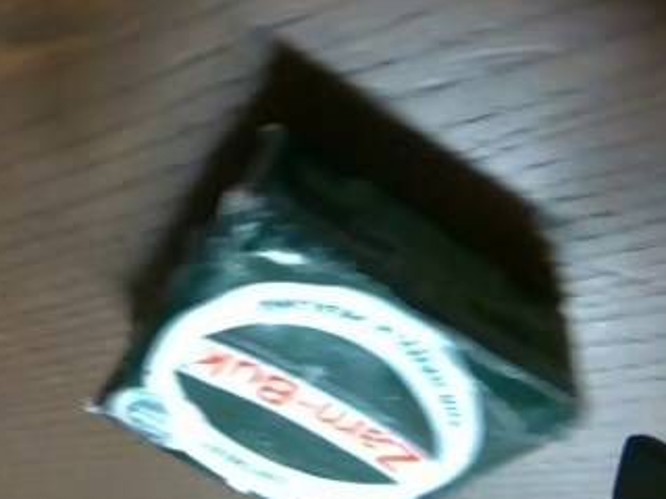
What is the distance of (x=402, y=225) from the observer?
0.110 m

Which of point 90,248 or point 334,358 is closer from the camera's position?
point 334,358

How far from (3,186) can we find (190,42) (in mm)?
50

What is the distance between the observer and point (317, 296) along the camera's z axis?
0.099 metres

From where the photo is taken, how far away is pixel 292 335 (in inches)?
4.06

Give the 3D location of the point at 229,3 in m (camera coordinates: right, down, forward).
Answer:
(-0.016, -0.037, 0.101)

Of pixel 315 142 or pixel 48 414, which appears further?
pixel 48 414

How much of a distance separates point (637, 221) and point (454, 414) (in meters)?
0.042

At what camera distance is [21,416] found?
0.536ft

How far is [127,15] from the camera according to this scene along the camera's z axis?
10.3cm

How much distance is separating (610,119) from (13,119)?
98mm

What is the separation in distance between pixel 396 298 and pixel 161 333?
0.126 feet

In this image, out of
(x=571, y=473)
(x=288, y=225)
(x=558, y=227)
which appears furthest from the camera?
(x=571, y=473)

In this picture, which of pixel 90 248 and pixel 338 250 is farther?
pixel 90 248

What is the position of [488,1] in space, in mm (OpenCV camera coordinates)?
(21, -34, 97)

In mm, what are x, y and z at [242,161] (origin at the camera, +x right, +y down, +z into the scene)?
(-16, -15, 116)

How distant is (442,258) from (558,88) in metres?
0.030

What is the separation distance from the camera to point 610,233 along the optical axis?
0.378 feet

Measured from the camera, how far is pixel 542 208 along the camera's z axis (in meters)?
0.114

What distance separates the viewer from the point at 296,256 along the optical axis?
0.314ft

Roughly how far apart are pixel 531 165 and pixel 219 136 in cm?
5.0

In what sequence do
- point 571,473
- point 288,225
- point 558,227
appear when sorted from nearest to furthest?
point 288,225 < point 558,227 < point 571,473

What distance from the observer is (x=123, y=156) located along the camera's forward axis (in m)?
0.118
